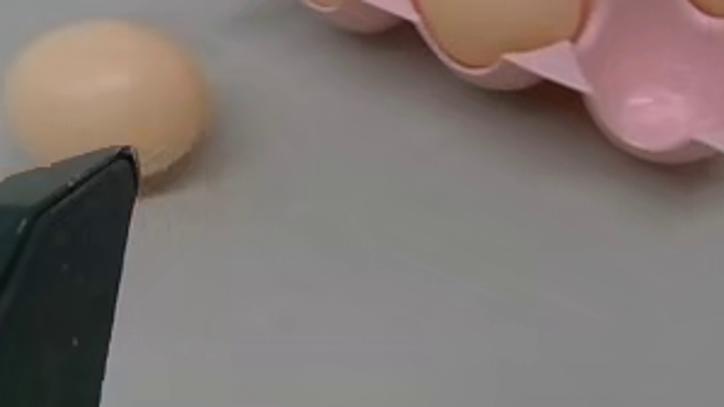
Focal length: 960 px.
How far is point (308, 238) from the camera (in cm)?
21.5
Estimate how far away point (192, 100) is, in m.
0.217
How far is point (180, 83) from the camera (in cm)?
21.5
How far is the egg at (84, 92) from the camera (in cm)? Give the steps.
Real span: about 4.6 cm
Edges: (4, 78), (212, 115)
Apparent span = sqrt((212 - 4)^2 + (115 - 78)^2) = 211 px
Depth = focal length * real span / apparent span = 960 * 4.6 / 211 = 20.9 cm
